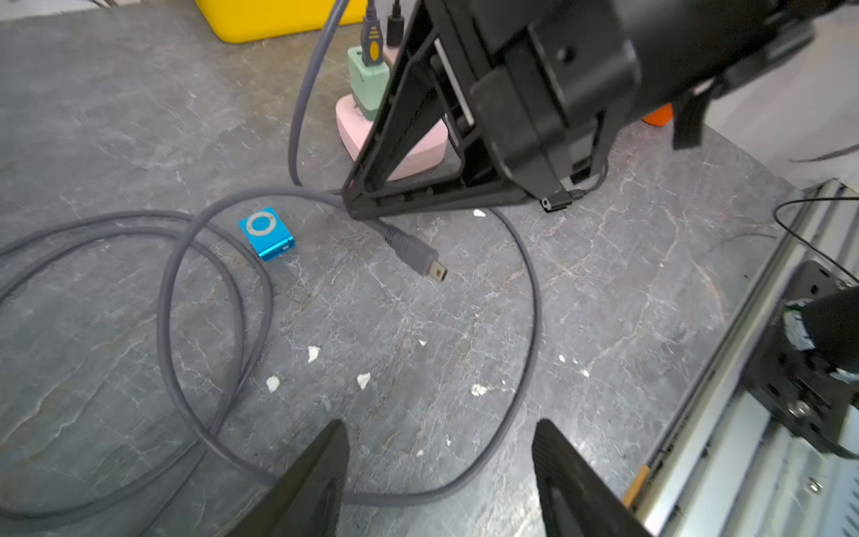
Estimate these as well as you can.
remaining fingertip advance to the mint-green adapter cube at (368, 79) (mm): 242
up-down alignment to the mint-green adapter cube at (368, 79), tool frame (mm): up: 105
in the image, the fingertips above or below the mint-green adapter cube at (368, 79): below
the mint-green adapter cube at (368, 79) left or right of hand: left
